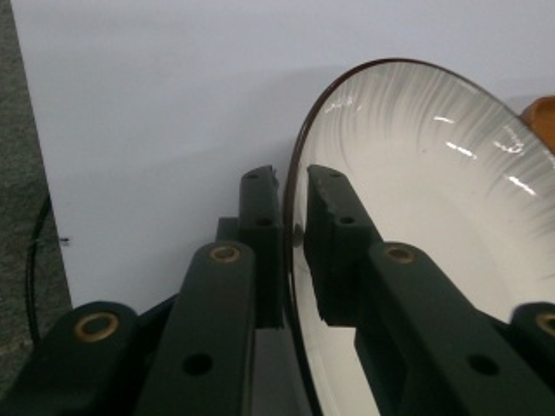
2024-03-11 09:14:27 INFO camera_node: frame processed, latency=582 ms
Depth reading at the plate at (434,189)?
Answer:
17.0 centimeters
For this image, determine the depth of the surface at (127,91).
Answer:
12.9 centimeters
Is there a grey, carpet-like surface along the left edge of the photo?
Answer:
Yes, there is.
How far away does the surface at (417,219) sit from the point where this was shot?
Answer:
16.3 centimeters
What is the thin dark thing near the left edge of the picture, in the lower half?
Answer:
It looks like a black cable.
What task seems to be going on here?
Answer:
A gripper seems to be grasping a shiny white dish by its dark rim, perhaps to pick it up or put it down.
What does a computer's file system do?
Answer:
It organises how files are stored, named and found on a storage device.
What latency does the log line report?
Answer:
582 ms
